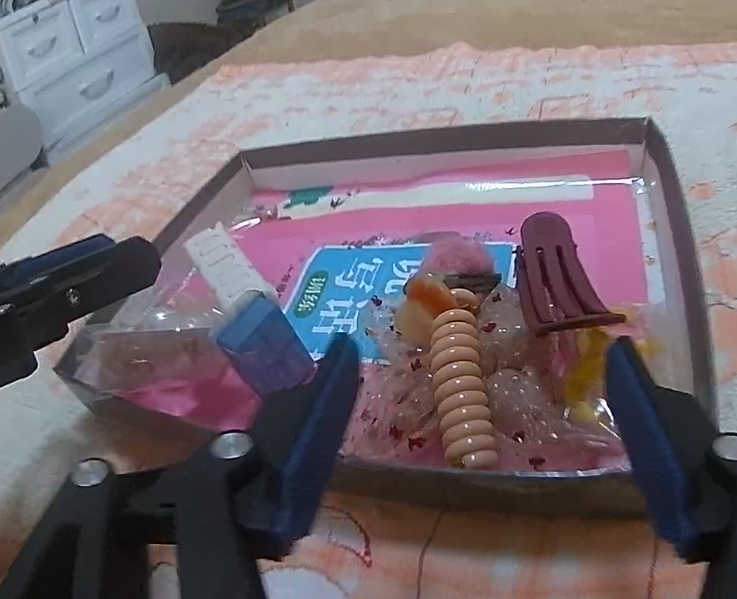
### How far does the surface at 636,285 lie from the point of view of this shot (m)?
0.218

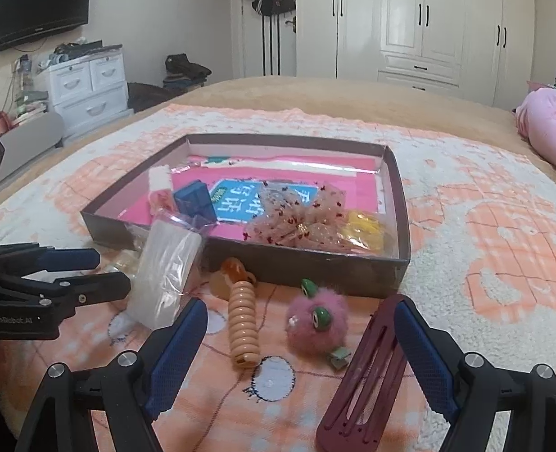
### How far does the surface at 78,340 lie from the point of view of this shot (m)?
0.152

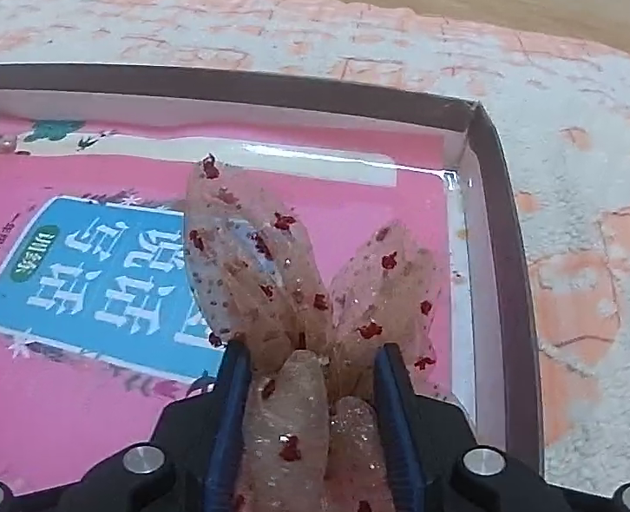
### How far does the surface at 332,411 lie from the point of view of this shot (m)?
0.114

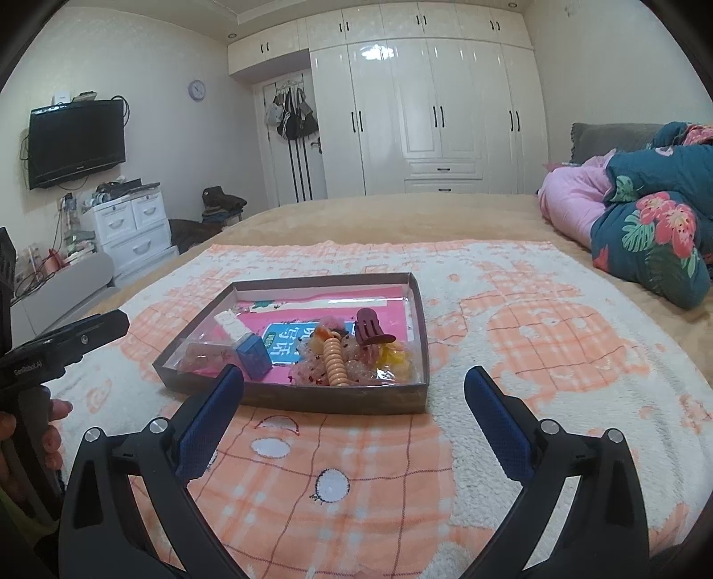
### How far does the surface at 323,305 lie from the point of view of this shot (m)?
0.415

